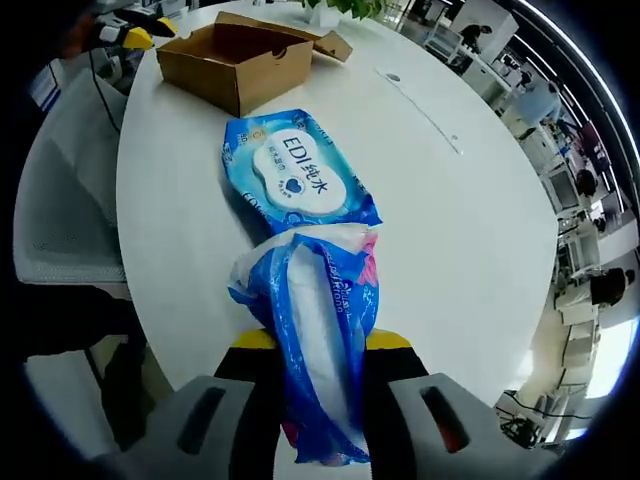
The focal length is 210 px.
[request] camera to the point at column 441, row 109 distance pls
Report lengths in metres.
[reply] The depth is 0.383 m.
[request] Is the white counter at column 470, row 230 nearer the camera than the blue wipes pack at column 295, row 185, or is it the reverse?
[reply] It's the blue wipes pack.
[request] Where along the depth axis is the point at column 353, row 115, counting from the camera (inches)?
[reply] It's 11.7 in away.
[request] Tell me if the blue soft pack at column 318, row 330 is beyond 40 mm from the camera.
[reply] yes
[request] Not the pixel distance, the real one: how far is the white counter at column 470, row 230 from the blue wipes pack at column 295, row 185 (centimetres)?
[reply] Around 27.5 cm.
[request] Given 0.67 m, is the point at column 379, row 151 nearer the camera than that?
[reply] yes
